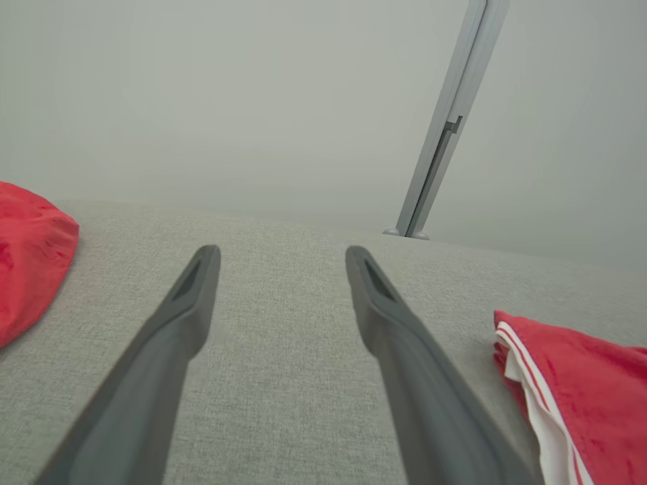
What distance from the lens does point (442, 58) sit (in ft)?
2.00

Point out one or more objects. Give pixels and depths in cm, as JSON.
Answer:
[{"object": "garment", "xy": [617, 390], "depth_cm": 22.8}]

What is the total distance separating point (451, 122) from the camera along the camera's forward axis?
2.214 feet

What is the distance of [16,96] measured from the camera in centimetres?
59.5

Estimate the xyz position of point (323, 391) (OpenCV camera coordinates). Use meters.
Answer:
(0.000, 0.099, 0.222)

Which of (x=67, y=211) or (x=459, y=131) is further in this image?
(x=459, y=131)

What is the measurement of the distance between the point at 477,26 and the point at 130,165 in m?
0.74

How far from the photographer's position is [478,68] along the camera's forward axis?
625 mm

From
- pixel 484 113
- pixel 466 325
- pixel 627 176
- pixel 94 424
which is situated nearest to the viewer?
pixel 94 424

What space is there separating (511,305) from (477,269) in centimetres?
7.2

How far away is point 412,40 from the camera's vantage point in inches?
23.37

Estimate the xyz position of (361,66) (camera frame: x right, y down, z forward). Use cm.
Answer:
(7.1, -33.0, 61.0)

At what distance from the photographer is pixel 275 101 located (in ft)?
2.07

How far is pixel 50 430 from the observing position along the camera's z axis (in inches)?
6.56

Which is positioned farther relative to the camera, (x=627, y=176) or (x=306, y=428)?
(x=627, y=176)

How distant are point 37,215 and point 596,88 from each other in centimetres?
90.6

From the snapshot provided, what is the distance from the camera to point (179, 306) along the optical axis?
0.08 meters

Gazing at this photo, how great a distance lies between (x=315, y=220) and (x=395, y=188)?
0.19 m
